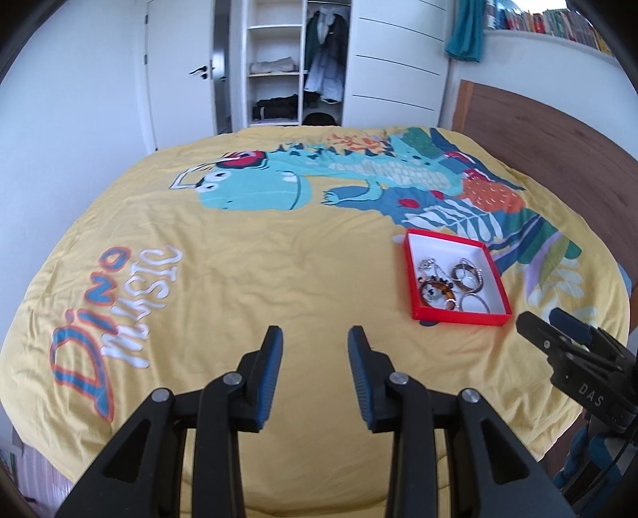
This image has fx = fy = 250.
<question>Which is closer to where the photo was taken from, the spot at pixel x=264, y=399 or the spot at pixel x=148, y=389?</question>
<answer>spot at pixel x=264, y=399</answer>
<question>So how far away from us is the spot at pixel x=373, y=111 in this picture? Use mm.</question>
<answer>1385</answer>
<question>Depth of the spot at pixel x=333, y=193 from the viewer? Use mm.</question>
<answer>641</answer>
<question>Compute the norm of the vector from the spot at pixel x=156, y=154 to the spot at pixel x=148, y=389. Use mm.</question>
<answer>1273</answer>
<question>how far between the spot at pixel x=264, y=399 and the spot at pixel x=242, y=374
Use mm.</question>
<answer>13</answer>
